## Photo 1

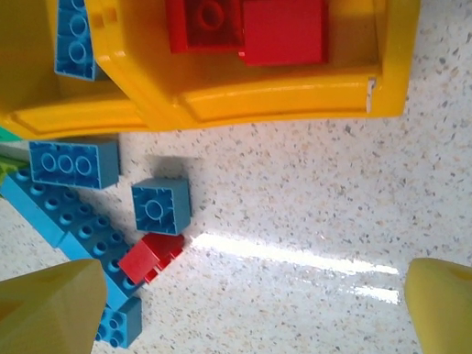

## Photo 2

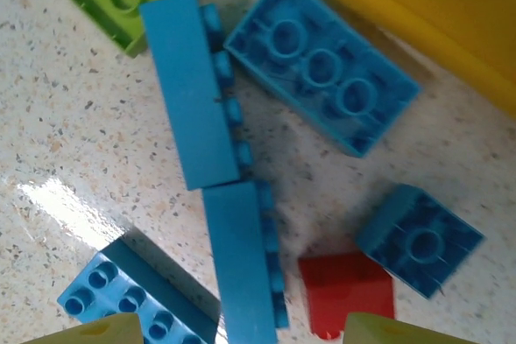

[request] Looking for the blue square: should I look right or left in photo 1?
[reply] left
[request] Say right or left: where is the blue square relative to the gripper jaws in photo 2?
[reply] right
